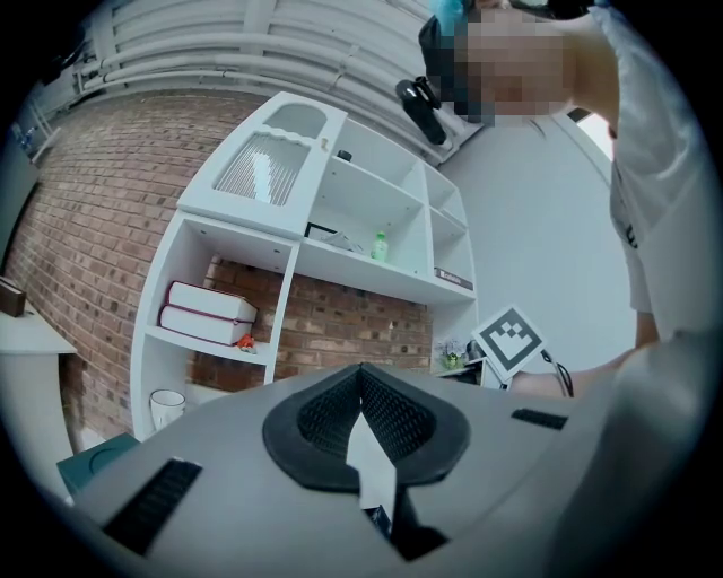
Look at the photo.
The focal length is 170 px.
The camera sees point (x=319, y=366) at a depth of 599 mm.
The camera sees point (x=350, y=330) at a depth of 687 mm.
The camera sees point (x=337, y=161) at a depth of 478 mm.
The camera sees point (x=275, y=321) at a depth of 302 mm.
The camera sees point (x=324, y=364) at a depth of 610 mm.
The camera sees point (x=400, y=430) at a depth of 67 mm.
